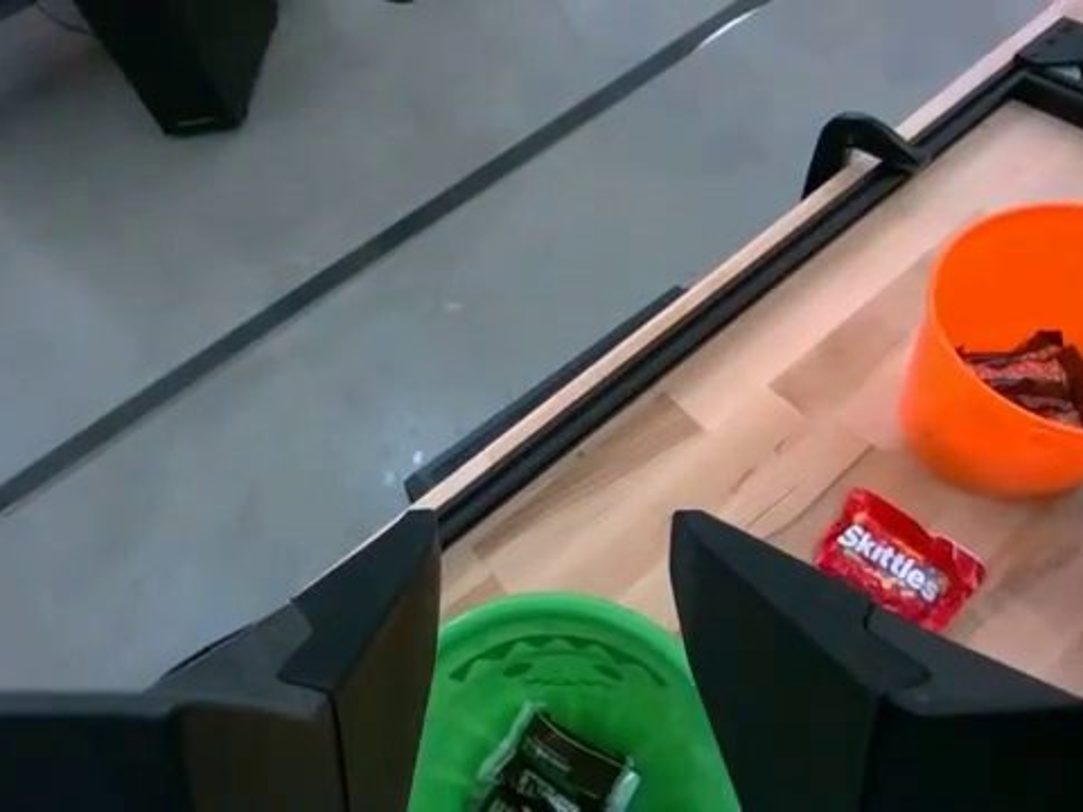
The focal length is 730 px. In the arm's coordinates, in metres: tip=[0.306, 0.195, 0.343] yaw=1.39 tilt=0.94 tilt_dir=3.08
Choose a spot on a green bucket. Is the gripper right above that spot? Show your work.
Green bucket: pixel (562, 652)
Where the gripper would land: (614, 792)
Gap right in the image ≈ -0.019 m
Gap up in the image ≈ 0.052 m
Image right, in the arm's axes = (cos(yaw), sin(yaw)) = (cos(1.39), sin(1.39)) = (0.180, 0.984)
Image up, in the arm's axes = (-sin(yaw), cos(yaw)) = (-0.984, 0.180)
Move = gap right · image right + gap up · image up = -0.019 · (0.180, 0.984) + 0.052 · (-0.984, 0.180) = (-0.055, -0.009) m
Goal = tip + move = (0.306, 0.195) + (-0.055, -0.009) = (0.251, 0.186) m
Distance to move = √((-0.055)² + (-0.009)²) = 0.056 m
Lined up (within 0.02 m)? 0.056 ≥ 0.02, so no
